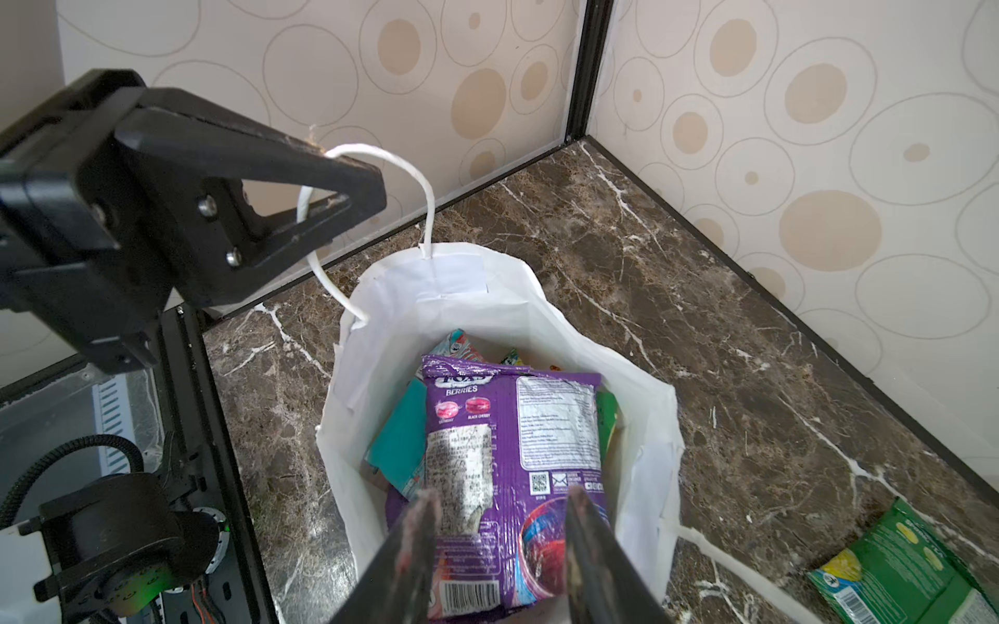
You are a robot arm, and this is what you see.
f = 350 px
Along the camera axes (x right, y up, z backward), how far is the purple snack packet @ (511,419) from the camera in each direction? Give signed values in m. (0.009, -0.071, -0.238)
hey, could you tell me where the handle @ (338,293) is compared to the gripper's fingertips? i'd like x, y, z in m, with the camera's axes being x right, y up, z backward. (-0.084, 0.058, -0.092)
